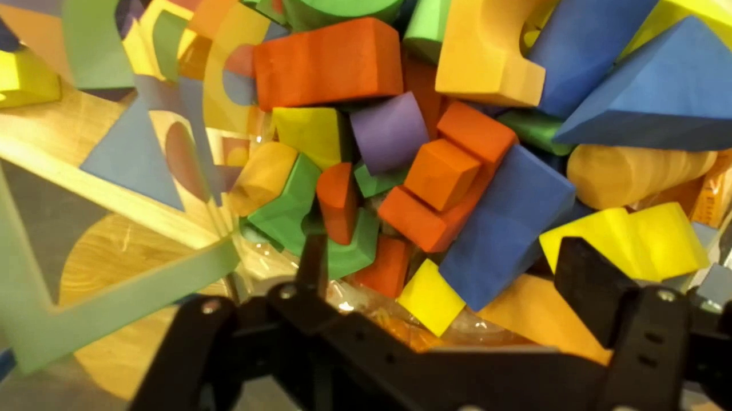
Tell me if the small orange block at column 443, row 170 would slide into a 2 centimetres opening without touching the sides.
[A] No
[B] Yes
[A]
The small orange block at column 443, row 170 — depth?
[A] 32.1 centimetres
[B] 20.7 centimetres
[B]
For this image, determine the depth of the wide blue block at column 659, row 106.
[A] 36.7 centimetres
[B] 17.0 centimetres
[B]
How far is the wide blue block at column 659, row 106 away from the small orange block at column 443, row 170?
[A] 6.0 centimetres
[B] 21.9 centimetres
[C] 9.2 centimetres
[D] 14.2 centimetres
[C]
